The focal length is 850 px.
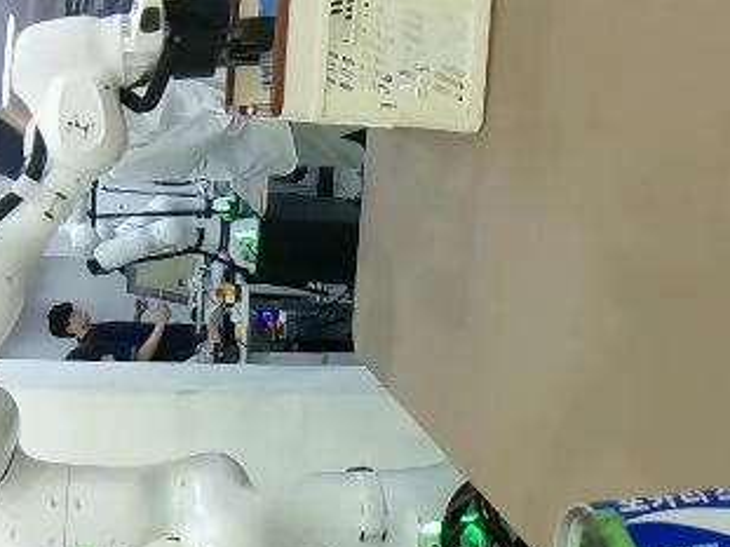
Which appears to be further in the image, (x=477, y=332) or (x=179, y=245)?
(x=179, y=245)

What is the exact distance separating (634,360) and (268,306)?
11.315ft

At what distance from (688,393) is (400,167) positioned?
0.608 metres

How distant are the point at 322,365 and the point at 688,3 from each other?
75.75 inches

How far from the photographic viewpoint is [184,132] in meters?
1.900

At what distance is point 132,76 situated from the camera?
89.8cm

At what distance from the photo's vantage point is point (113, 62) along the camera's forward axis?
885mm

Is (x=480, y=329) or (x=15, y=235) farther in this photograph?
(x=15, y=235)

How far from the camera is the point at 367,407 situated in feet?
6.887

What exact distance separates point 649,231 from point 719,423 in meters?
0.141

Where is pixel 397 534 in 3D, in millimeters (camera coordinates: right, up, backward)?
(42, -332, -1040)

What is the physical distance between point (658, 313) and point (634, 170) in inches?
3.97

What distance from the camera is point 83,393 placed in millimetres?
1913

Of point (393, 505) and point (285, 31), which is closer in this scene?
point (285, 31)

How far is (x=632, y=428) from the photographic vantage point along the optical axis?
0.546 m

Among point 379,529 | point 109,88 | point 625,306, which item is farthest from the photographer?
point 379,529

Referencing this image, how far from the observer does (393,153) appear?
107.2cm

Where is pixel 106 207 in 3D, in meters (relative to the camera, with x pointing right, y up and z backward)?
(-0.923, 0.240, -2.918)

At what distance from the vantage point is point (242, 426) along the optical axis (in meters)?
2.026

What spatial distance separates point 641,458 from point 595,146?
0.753 feet

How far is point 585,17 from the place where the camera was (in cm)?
61.7

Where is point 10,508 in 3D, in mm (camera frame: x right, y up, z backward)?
(-432, -282, -937)

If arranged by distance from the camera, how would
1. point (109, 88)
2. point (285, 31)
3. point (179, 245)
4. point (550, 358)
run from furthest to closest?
point (179, 245), point (109, 88), point (285, 31), point (550, 358)
